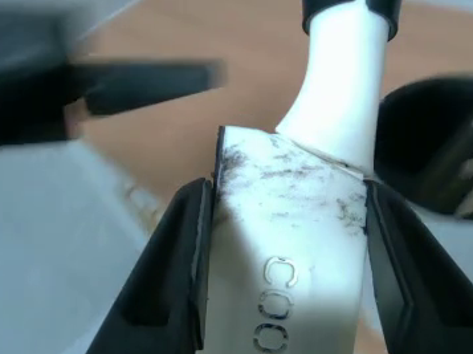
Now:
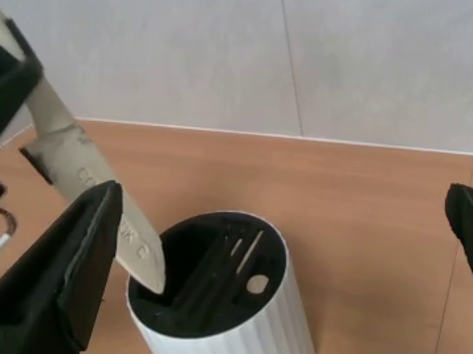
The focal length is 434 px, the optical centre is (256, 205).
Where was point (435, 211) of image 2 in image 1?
out of view
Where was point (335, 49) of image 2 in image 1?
out of view
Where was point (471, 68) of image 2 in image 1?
out of view
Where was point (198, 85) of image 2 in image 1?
out of view
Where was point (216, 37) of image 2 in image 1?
out of view
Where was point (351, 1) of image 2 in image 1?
out of view
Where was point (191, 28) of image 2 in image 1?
out of view
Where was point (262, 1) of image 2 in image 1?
out of view
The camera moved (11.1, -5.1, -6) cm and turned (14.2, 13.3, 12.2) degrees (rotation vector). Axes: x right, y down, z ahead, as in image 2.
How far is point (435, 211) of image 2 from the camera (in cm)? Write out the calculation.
Match in image 1: out of view, so can't triangulate
Depth ≈ 64.1 cm
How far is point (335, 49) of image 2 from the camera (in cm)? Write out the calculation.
Match in image 1: out of view, so can't triangulate
Depth ≈ 70.0 cm
